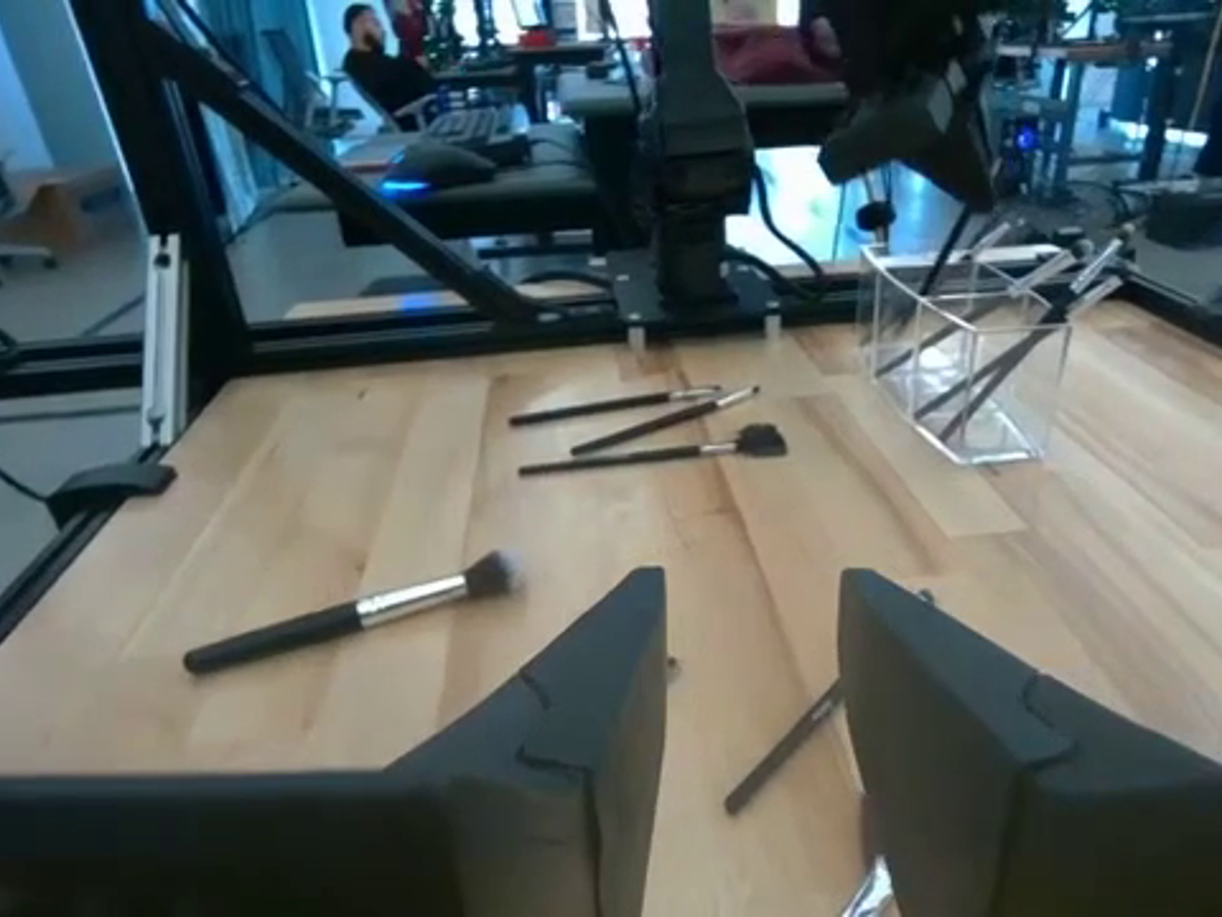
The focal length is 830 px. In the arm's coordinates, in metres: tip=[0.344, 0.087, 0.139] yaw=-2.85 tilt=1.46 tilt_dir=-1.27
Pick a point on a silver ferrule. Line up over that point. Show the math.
Silver ferrule: pixel (395, 602)
Where the gripper would land: below the picture
Gap right in the picture ≈ -0.142 m
Gap up in the picture ≈ 0.201 m
Picture right, in the arm's axes = (cos(yaw), sin(yaw)) = (cos(-2.85), sin(-2.85)) = (-0.958, -0.287)
Picture up, in the arm's axes = (-sin(yaw), cos(yaw)) = (0.287, -0.958)
Move = gap right × picture right + gap up × picture up = -0.142 × (-0.958, -0.287) + 0.201 × (0.287, -0.958) = (0.194, -0.152) m
New position = tip + move = (0.344, 0.087) + (0.194, -0.152) = (0.538, -0.065) m
Length of the move = √(0.194² + (-0.152)²) = 0.246 m
Lined up before moving (within 0.02 m)? 0.246 ≥ 0.02, so no
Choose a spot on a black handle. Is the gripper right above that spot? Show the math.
Black handle: pixel (334, 622)
Where the gripper would land: below the picture
Gap right in the picture ≈ -0.164 m
Gap up in the picture ≈ 0.189 m
Picture right, in the arm's axes = (cos(yaw), sin(yaw)) = (cos(-2.85), sin(-2.85)) = (-0.958, -0.287)
Picture up, in the arm's axes = (-sin(yaw), cos(yaw)) = (0.287, -0.958)
Move = gap right × picture right + gap up × picture up = -0.164 × (-0.958, -0.287) + 0.189 × (0.287, -0.958) = (0.211, -0.134) m
New position = tip + move = (0.344, 0.087) + (0.211, -0.134) = (0.555, -0.047) m
Length of the move = √(0.211² + (-0.134)²) = 0.250 m
Lined up (within 0.02 m)? 0.250 ≥ 0.02, so no
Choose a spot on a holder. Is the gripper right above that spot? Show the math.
Holder: pixel (961, 345)
Where the gripper would land: below the picture
Gap right in the picture ≈ 0.136 m
Gap up in the picture ≈ 0.340 m
Picture right, in the arm's axes = (cos(yaw), sin(yaw)) = (cos(-2.85), sin(-2.85)) = (-0.958, -0.287)
Picture up, in the arm's axes = (-sin(yaw), cos(yaw)) = (0.287, -0.958)
Move = gap right × picture right + gap up × picture up = 0.136 × (-0.958, -0.287) + 0.340 × (0.287, -0.958) = (-0.033, -0.365) m
New position = tip + move = (0.344, 0.087) + (-0.033, -0.365) = (0.311, -0.278) m
Length of the move = √((-0.033)² + (-0.365)²) = 0.366 m
Lined up (within 0.02 m)? 0.366 ≥ 0.02, so no
